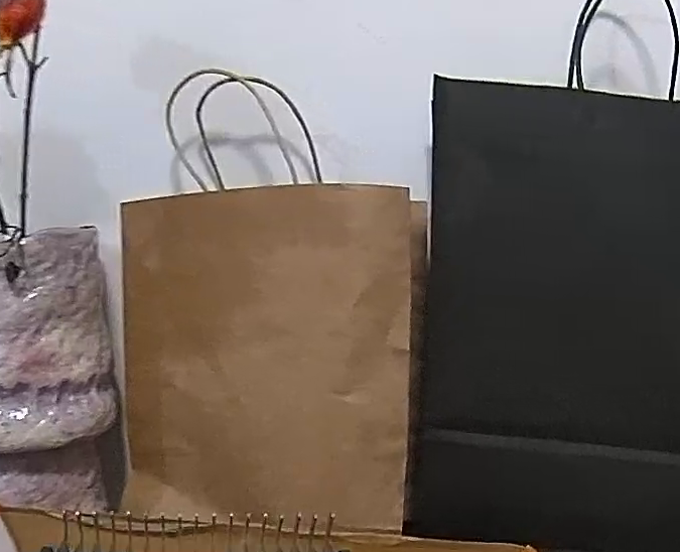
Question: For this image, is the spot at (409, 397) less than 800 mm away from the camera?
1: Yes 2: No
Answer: 1

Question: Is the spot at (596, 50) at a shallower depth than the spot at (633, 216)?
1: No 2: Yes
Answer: 1

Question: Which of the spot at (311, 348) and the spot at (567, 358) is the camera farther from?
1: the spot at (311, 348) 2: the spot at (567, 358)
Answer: 1

